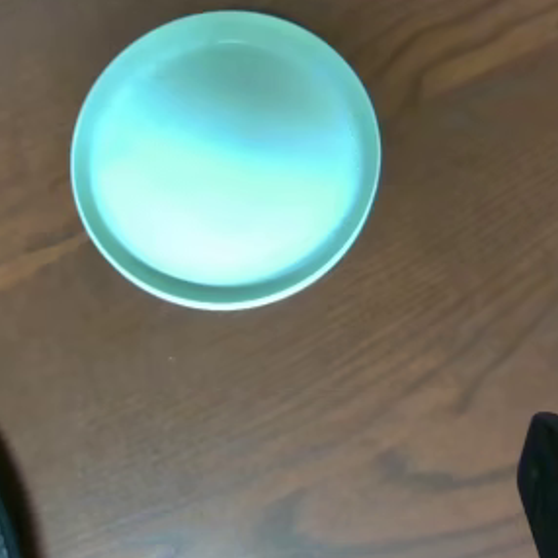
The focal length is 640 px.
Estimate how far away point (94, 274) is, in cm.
40.2
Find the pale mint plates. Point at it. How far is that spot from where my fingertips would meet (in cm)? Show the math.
Where the fingertips would meet: at (195, 470), depth ≈ 9.5 cm
Pale mint plates: at (227, 159), depth ≈ 39.9 cm
Ahead = object depth - fingertip depth = 39.9 - 9.5 = 30.4 cm
Right of the fingertips ≈ 1.9 cm
Down from the fingertips ≈ -8.4 cm
Distance = sqrt(ahead^2 + right^2 + down^2) = sqrt(30.4^2 + 1.9^2 + (-8.4)^2) = 31.6 cm
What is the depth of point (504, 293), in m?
0.373
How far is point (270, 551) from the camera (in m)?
0.355
